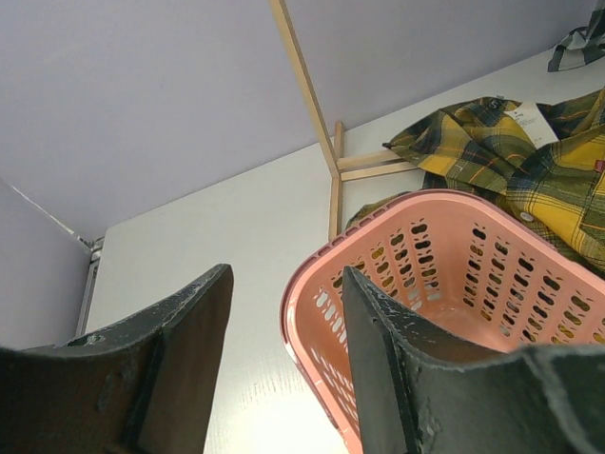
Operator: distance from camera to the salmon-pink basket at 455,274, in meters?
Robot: About 0.383m from the camera.
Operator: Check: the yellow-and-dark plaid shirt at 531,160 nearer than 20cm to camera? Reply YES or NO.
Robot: NO.
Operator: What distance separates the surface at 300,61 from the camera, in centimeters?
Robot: Depth: 45.2cm.
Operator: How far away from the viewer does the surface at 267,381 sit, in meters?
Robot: I'd estimate 0.444m.
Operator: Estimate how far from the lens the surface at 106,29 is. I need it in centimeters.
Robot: 50.0cm from the camera.
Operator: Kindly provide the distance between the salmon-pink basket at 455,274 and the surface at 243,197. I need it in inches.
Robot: 15.8in or so.
